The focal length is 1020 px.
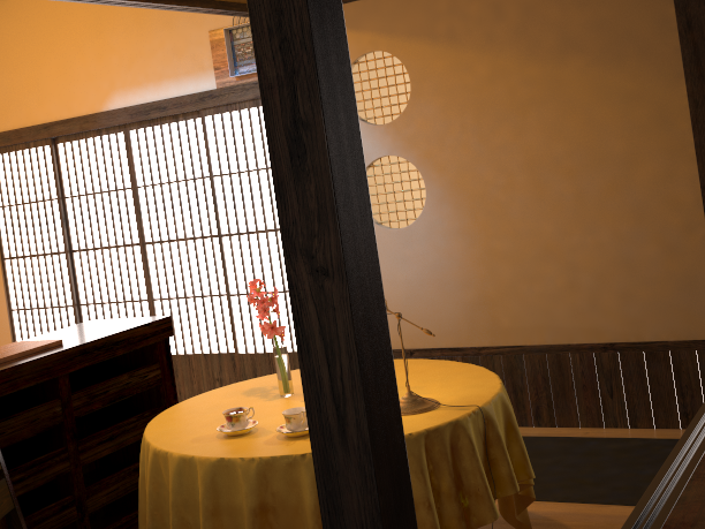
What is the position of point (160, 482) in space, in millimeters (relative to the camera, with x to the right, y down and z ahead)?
(-643, 725, 3474)

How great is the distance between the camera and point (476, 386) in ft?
12.2

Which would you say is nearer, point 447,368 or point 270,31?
point 270,31

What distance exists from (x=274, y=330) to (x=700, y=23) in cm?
259

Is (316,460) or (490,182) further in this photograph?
(490,182)

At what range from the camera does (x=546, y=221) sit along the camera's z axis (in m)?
5.40

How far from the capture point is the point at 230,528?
10.7ft

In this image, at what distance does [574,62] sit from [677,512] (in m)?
2.78

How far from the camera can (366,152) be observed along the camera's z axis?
583 cm

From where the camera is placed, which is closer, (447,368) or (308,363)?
(308,363)

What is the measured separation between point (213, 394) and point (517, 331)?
6.63ft

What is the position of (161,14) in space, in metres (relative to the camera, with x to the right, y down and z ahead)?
(-1.22, -1.59, 6.36)

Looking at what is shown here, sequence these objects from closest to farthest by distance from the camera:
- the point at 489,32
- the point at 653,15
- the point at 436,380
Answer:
the point at 436,380, the point at 653,15, the point at 489,32

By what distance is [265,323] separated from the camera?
12.7ft

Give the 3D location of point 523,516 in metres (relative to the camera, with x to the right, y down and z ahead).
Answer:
(0.64, 0.94, 3.99)

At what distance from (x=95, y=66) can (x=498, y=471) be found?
4.39 m

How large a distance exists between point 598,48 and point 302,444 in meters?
2.84

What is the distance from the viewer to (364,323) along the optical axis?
154 cm

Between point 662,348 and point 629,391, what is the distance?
0.29 metres

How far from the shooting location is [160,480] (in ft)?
11.4

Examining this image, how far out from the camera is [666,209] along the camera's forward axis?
5101 mm

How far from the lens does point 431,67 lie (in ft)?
18.2

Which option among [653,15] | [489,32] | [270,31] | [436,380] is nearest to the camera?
[270,31]
